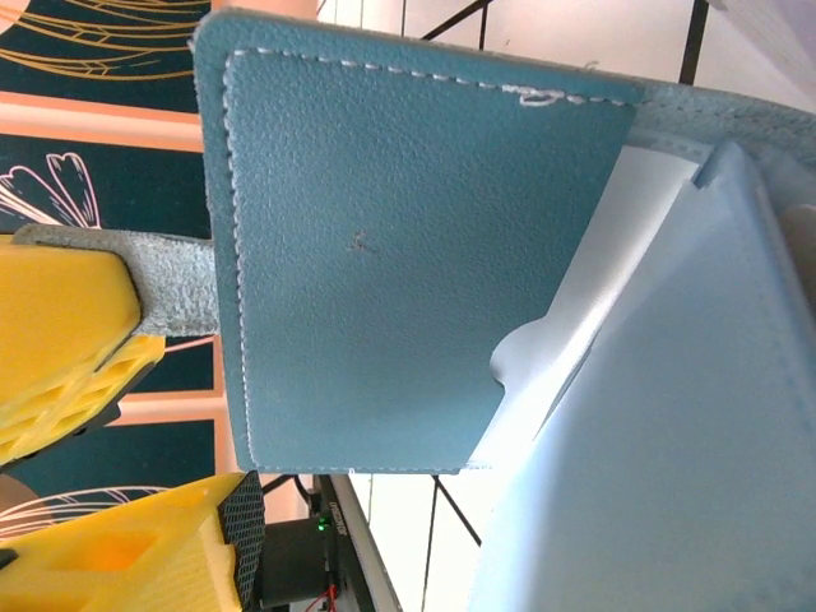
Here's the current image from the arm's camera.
<question>Shift the hand to face the dark strip @ 692,45: how much over and up or down? (Unit: cm) No need to be exact. Reply in plain English.</question>
<answer>6 cm right and 8 cm up, then it's aligned.</answer>
<question>What's the remaining forward stroke to the dark strip @ 692,45? (Unit: cm) No need to be exact. Reply in plain English.</question>
<answer>5 cm in the pointing direction.</answer>
